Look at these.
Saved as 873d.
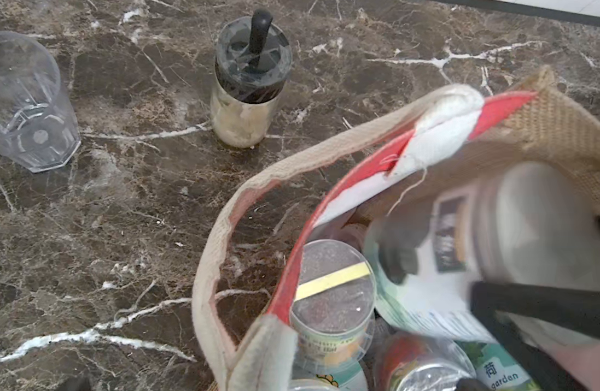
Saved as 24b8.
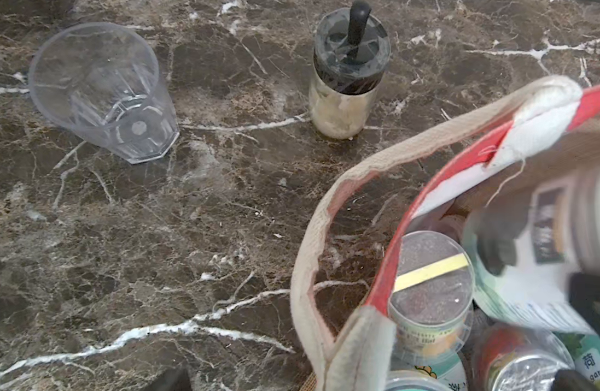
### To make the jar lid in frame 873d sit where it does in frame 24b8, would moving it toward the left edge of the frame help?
no

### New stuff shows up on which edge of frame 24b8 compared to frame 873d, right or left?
left

